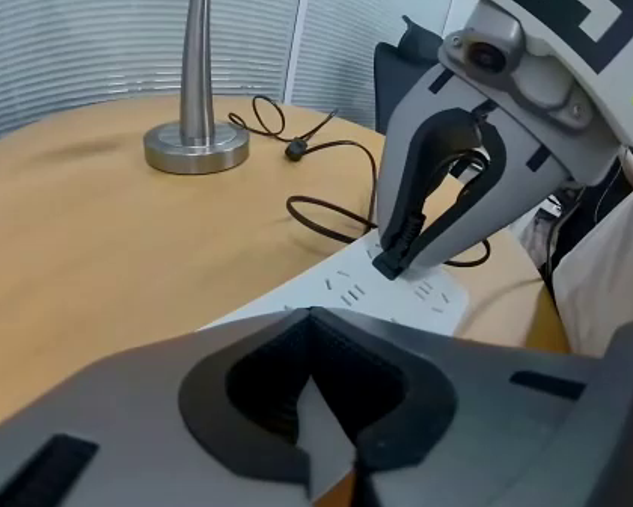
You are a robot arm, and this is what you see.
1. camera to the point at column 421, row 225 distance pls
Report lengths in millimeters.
131 millimeters
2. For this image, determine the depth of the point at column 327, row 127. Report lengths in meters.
0.490 meters
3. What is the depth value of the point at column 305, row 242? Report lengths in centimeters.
20.3 centimeters
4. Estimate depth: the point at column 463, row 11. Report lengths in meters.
0.833 meters
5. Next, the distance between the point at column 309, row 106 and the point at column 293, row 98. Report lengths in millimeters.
95 millimeters
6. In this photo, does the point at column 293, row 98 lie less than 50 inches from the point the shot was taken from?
yep
